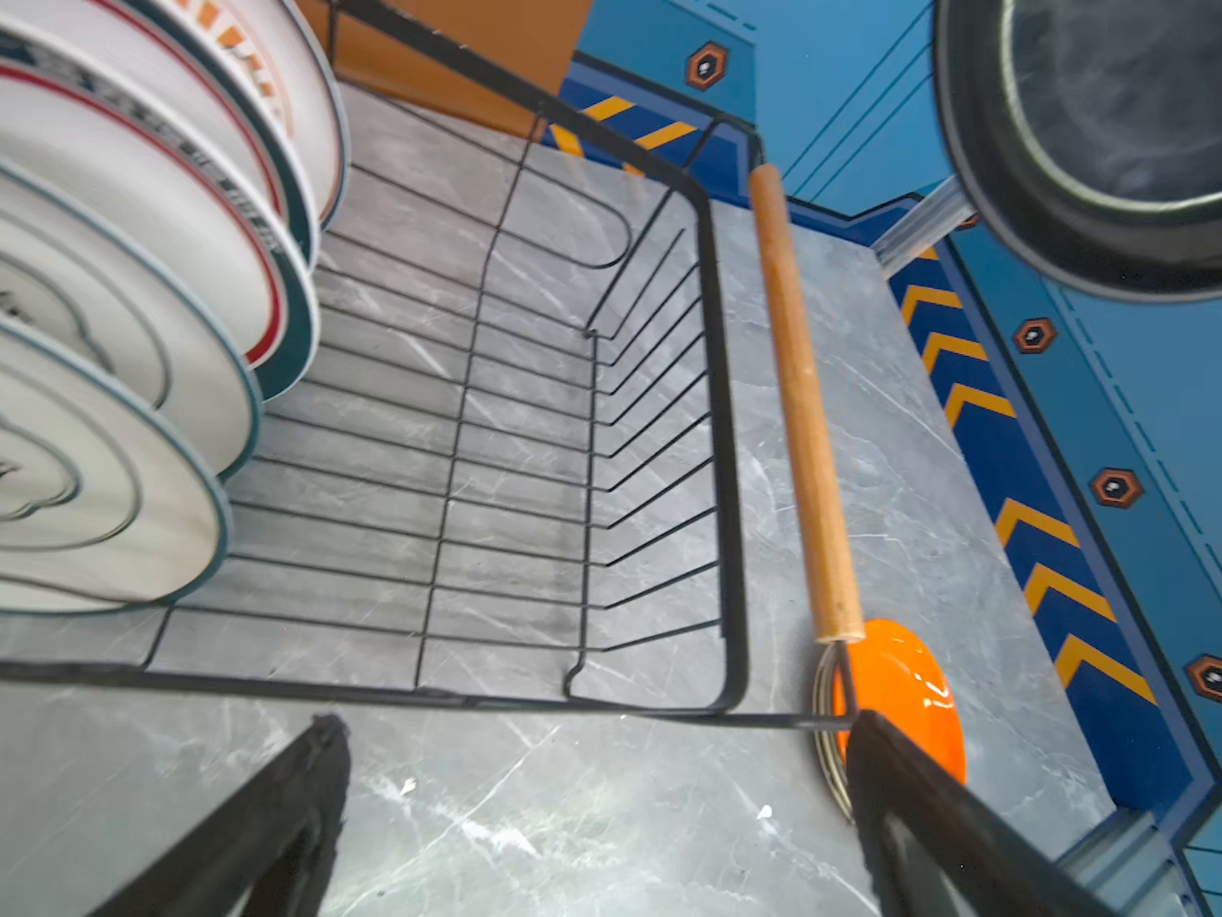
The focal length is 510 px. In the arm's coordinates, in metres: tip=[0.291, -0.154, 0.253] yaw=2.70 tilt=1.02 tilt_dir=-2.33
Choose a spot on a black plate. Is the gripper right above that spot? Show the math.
Black plate: pixel (1155, 144)
Going straight down, the gripper lands at: (397, 743)
Gap right in the picture: about 0.125 m
Gap up in the picture: about 0.132 m
Picture right, in the arm's axes = (cos(yaw), sin(yaw)) = (cos(2.70), sin(2.70)) = (-0.904, 0.427)
Picture up, in the arm's axes = (-sin(yaw), cos(yaw)) = (-0.427, -0.904)
Move = gap right * picture right + gap up * picture up = 0.125 * (-0.904, 0.427) + 0.132 * (-0.427, -0.904) = (-0.169, -0.066) m
Target = tip + move = (0.291, -0.154) + (-0.169, -0.066) = (0.122, -0.220) m
Length of the move = sqrt((-0.169)^2 + (-0.066)^2) = 0.181 m
Lined up (within 0.02 m)? 0.181 >= 0.02, so no
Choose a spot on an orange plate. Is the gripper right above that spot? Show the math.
Orange plate: pixel (902, 690)
Going straight down, the gripper lands at: (397, 743)
Gap right in the picture: about 0.392 m
Gap up in the picture: about 0.033 m
Picture right, in the arm's axes = (cos(yaw), sin(yaw)) = (cos(2.70), sin(2.70)) = (-0.904, 0.427)
Picture up, in the arm's axes = (-sin(yaw), cos(yaw)) = (-0.427, -0.904)
Move = gap right * picture right + gap up * picture up = 0.392 * (-0.904, 0.427) + 0.033 * (-0.427, -0.904) = (-0.368, 0.138) m
Target = tip + move = (0.291, -0.154) + (-0.368, 0.138) = (-0.077, -0.016) m
Length of the move = sqrt((-0.368)^2 + 0.138^2) = 0.393 m
Lined up (within 0.02 m)? 0.393 >= 0.02, so no
